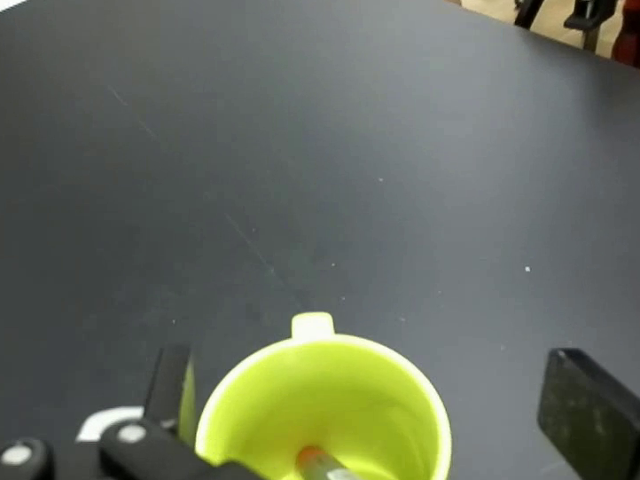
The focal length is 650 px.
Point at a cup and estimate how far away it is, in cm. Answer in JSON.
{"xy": [316, 381], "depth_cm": 26.0}
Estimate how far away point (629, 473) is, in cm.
12.4
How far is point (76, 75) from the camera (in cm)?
63.8
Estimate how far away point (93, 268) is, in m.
0.444
